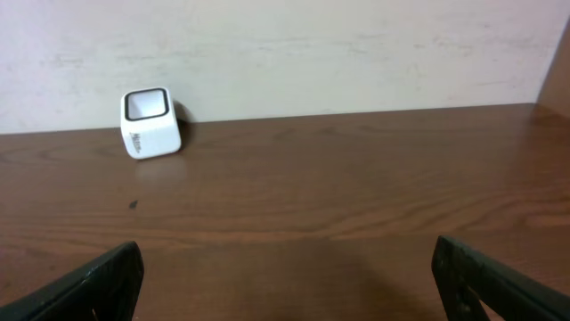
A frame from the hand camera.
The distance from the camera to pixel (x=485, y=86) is 0.571 m.
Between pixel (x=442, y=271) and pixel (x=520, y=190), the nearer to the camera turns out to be pixel (x=442, y=271).
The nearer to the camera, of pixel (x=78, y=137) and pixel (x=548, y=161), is pixel (x=548, y=161).
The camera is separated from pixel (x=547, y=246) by 0.296 m.
